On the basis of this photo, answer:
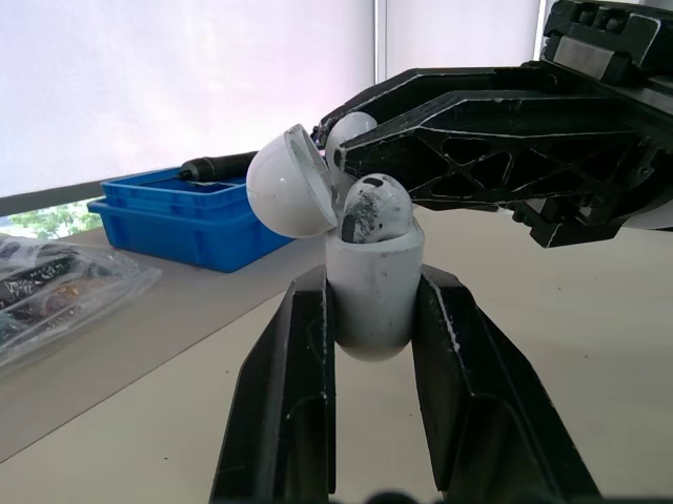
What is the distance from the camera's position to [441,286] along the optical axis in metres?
0.079

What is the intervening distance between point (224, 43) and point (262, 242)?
0.667 meters

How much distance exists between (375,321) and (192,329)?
0.282m

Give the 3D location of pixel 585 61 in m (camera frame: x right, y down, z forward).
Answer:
(0.063, -0.048, 0.105)

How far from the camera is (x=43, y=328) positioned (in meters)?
0.302

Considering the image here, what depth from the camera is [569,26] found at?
0.111 metres

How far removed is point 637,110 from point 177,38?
0.923 metres

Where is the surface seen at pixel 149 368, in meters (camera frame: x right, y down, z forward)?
(-0.129, 0.080, 0.282)

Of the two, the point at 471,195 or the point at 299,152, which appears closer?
the point at 299,152

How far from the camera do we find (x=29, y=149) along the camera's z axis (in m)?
0.649

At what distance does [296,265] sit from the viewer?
44.6 centimetres

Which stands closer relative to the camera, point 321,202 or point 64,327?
point 321,202

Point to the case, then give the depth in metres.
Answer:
(370,284), 0.076 metres

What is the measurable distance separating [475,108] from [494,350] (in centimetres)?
5.4

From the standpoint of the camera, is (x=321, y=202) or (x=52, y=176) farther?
(x=52, y=176)

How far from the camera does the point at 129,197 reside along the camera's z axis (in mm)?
468

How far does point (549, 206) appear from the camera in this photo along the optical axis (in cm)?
12.6

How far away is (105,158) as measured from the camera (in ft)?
2.426
